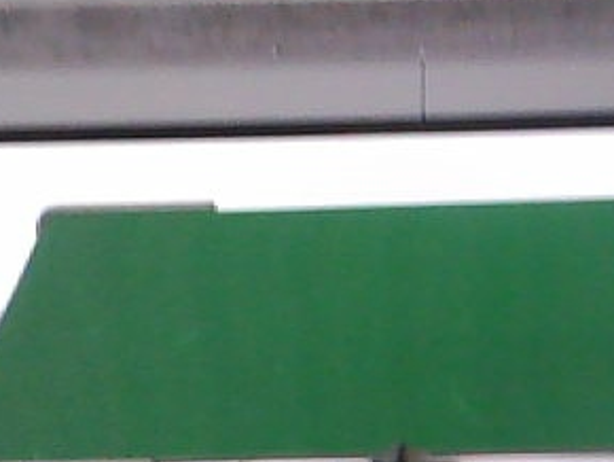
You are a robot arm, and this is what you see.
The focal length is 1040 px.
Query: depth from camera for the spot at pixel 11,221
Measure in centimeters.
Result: Roughly 59cm from the viewpoint.
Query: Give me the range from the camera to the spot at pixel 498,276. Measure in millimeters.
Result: About 411mm.
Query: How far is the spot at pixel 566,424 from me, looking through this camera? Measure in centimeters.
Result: The depth is 34cm.
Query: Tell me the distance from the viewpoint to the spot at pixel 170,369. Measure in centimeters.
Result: That's 38cm.
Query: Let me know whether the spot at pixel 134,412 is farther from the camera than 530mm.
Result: no
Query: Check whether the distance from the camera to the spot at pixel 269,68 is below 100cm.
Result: yes
